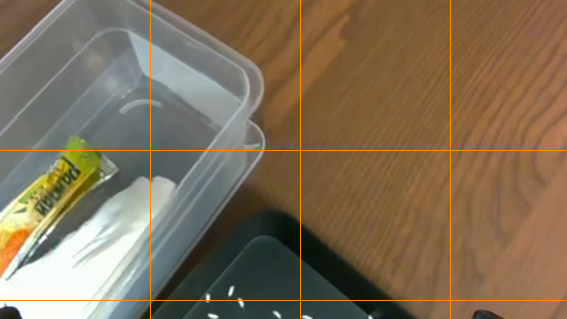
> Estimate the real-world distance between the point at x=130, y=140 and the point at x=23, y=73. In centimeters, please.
roughly 9.4 centimeters
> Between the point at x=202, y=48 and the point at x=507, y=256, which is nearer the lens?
the point at x=202, y=48
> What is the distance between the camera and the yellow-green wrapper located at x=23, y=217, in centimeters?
roughly 27.7 centimeters
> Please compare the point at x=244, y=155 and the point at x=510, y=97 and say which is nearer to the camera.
the point at x=244, y=155
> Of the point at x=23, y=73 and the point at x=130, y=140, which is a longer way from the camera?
the point at x=130, y=140
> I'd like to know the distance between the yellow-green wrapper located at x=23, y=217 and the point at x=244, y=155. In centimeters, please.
roughly 15.3 centimeters
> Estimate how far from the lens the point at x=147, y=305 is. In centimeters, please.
roughly 28.4 centimeters
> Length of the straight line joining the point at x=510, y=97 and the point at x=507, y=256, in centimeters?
roughly 12.4 centimeters
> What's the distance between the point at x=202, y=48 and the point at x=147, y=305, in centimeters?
roughly 16.9 centimeters
